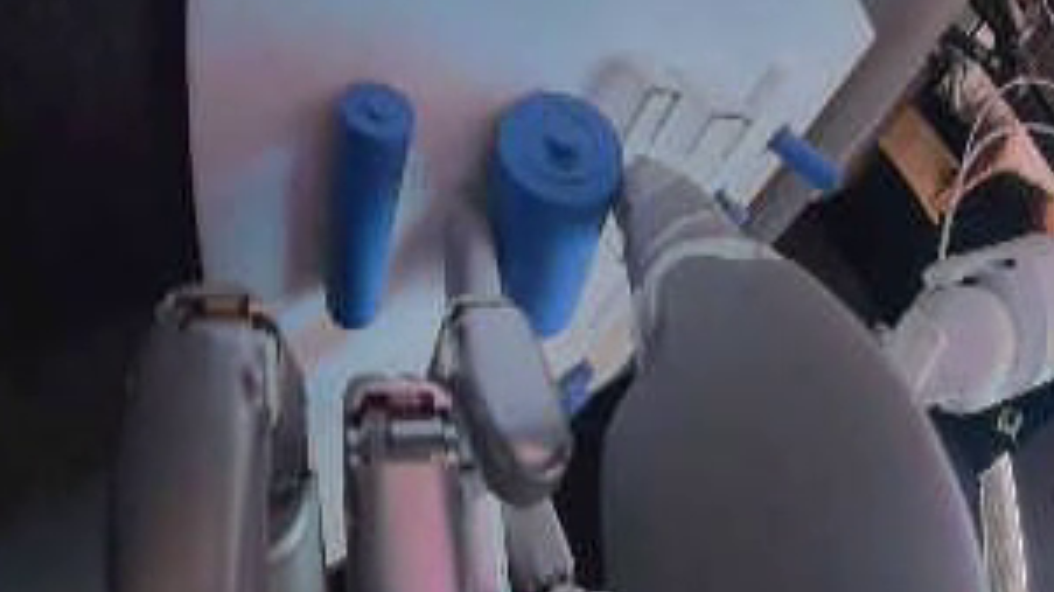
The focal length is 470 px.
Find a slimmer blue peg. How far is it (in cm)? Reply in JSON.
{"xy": [365, 201], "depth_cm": 8.2}
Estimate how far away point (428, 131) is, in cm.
10.0
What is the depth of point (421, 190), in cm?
11.1
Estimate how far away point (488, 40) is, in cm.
9.3
